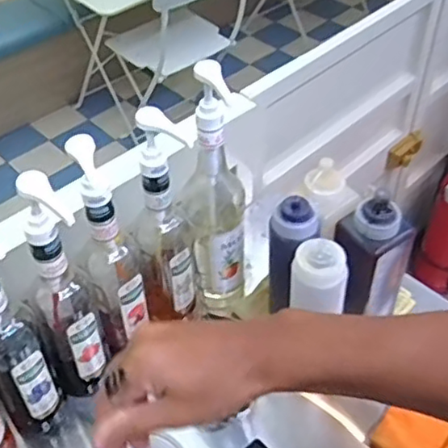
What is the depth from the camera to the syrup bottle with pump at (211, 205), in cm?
81.4
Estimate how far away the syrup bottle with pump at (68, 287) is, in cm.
72.0
